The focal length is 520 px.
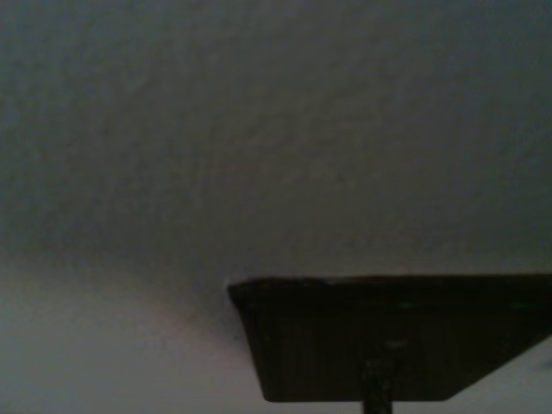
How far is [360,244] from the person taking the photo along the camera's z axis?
95 mm

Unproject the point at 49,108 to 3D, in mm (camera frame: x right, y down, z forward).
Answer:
(-28, -12, 63)

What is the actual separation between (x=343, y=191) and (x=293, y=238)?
17mm

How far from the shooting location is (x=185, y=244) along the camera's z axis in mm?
93

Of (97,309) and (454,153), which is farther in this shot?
(97,309)

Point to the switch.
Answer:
[397, 337]

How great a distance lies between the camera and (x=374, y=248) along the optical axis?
3.79 inches

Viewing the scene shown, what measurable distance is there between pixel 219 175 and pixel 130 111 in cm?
1.6

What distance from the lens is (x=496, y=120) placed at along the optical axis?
0.219 ft

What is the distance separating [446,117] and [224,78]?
28 millimetres

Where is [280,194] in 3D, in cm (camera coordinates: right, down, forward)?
(0.0, -0.2, 8.0)

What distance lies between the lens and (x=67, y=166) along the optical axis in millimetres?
72

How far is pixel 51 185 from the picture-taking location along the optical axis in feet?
0.250

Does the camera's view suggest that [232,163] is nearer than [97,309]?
Yes

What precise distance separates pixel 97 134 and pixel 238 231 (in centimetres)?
3.1

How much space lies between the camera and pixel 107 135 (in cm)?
6.7

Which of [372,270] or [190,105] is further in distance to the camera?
[372,270]

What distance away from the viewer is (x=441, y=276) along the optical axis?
10.8cm
